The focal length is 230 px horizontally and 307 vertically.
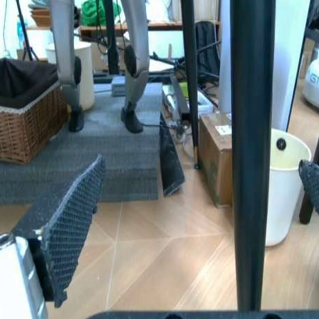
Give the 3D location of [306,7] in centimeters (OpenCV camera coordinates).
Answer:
(44.8, -34.9, 64.1)

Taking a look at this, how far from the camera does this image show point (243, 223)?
0.984ft

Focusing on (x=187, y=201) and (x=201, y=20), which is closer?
(x=187, y=201)

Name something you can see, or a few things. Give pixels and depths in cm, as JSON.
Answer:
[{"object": "table leg", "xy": [252, 152], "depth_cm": 26.3}]

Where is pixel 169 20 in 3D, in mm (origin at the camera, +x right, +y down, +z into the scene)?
(109, -1045, 2231)

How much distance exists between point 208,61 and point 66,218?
6.819ft

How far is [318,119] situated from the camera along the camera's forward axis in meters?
1.461

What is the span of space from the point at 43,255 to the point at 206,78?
200.7 centimetres

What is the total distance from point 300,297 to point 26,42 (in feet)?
7.169

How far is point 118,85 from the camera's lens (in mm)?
1524

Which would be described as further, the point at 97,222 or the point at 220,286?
the point at 97,222

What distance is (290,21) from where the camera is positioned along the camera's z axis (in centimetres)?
68.6

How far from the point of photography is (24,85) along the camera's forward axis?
1.240 m

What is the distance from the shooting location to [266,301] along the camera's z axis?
602mm

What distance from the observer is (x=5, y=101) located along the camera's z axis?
35.12 inches

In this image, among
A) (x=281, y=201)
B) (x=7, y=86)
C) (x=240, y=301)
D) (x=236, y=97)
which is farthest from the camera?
(x=7, y=86)

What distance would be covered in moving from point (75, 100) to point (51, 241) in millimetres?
1094

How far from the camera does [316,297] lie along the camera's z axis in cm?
59.9
